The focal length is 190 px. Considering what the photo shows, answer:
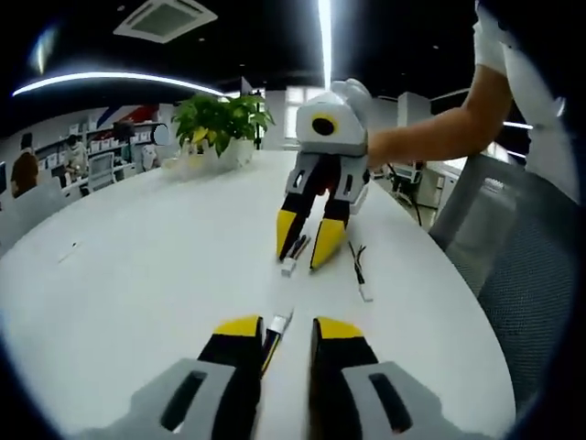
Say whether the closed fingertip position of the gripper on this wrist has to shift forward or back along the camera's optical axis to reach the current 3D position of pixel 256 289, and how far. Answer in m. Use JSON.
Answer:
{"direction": "forward", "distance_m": 0.034}

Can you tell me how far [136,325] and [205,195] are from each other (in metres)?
0.335

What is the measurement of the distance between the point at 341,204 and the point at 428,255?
149mm

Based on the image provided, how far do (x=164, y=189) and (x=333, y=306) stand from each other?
0.537 m

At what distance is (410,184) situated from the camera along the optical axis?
9.912 ft

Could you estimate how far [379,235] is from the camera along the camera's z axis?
255mm

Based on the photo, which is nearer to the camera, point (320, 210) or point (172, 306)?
point (172, 306)

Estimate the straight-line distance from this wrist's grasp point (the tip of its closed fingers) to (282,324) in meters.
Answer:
0.016

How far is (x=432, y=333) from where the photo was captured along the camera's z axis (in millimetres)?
106

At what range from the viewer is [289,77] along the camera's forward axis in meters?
4.120

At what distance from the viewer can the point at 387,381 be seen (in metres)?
0.045

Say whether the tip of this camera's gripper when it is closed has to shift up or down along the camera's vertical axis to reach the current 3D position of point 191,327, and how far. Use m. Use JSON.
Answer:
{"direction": "down", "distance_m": 0.021}

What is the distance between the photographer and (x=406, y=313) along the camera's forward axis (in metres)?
0.129

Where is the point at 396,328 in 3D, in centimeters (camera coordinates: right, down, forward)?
(8.2, 7.6, 11.7)

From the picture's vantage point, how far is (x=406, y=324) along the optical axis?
0.120 metres

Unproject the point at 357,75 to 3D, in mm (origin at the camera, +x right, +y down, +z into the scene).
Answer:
(1700, -3835, 3470)

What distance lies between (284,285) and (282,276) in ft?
0.041

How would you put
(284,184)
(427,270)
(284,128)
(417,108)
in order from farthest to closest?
(284,128)
(417,108)
(284,184)
(427,270)

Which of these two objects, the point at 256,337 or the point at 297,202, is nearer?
the point at 256,337

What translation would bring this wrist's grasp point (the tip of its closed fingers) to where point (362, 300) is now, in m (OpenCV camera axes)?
(0.064, 0.010, 0.024)

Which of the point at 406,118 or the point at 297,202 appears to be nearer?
the point at 297,202

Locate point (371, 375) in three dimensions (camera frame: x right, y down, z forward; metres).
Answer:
(0.030, 0.054, 0.051)

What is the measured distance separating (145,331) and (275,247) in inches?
6.42

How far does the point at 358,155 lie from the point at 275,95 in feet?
19.965

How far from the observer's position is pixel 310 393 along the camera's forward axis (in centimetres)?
7.9

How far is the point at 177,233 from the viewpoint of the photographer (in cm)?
24.0

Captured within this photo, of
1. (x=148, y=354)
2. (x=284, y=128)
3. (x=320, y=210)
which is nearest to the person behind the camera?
(x=148, y=354)
